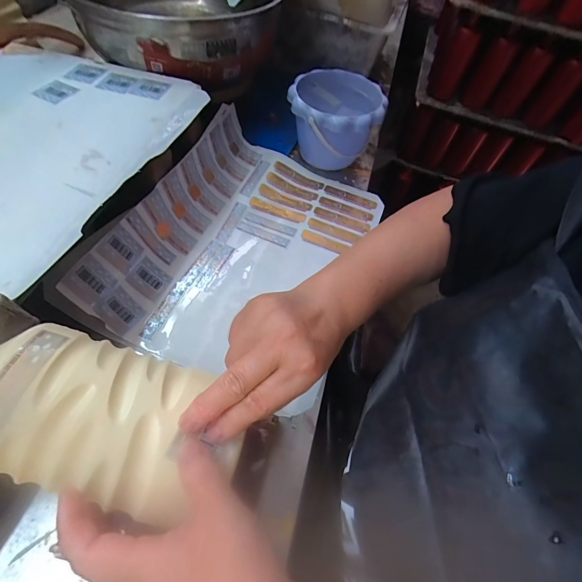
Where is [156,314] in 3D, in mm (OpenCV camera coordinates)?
(-167, 29, 414)

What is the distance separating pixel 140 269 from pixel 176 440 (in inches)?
10.14

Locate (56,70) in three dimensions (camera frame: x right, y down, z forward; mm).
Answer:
(-322, -303, 458)

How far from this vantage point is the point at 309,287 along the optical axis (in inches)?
11.43

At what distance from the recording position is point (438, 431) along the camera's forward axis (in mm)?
216

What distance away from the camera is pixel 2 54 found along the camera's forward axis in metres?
0.471

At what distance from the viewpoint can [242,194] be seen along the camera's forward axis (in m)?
0.537

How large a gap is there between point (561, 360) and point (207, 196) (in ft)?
1.509

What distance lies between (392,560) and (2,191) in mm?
462

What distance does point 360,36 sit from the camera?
24.93 inches

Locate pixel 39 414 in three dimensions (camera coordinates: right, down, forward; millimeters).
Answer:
(-157, 77, 207)

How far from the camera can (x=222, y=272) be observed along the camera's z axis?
1.499 ft

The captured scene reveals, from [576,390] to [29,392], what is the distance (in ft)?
1.026

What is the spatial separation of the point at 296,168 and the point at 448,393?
0.463m

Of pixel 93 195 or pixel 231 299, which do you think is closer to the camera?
pixel 93 195

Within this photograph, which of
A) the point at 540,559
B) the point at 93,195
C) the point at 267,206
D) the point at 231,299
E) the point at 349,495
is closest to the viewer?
the point at 540,559

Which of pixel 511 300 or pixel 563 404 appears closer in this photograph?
pixel 563 404

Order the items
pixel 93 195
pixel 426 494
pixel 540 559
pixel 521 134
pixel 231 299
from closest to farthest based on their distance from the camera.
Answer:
pixel 540 559 → pixel 426 494 → pixel 93 195 → pixel 231 299 → pixel 521 134

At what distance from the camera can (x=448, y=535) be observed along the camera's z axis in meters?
0.186

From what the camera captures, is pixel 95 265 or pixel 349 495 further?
pixel 95 265

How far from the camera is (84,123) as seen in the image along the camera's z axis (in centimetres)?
39.8

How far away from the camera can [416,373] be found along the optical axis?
0.248 metres

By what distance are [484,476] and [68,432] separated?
0.251 m
